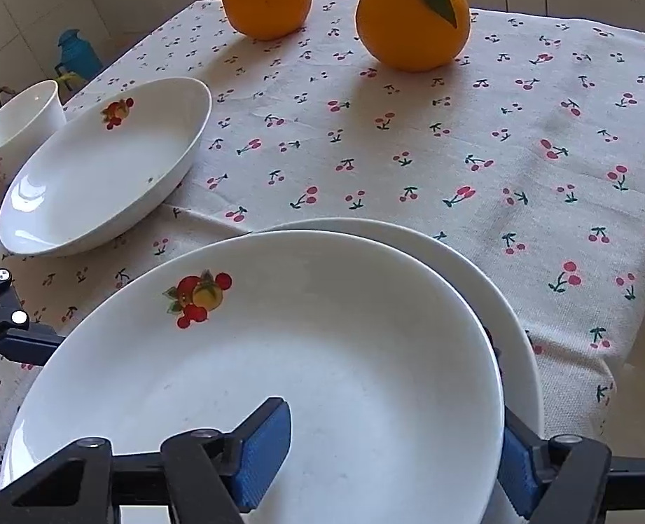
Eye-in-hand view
Tell me the distance from the viewpoint to pixel (x=452, y=141).
29.9 centimetres
Between pixel (x=120, y=396) and pixel (x=209, y=487), which is further from where the shot was taken?
Pixel (x=120, y=396)
At what distance from the camera does pixel (x=87, y=134) appear?
40.7 centimetres
I'm trying to tell which is farther from the camera, pixel (x=591, y=85) or pixel (x=364, y=366).
Pixel (x=591, y=85)
So how far away from us is pixel (x=414, y=224) in this picture?
26.5 centimetres
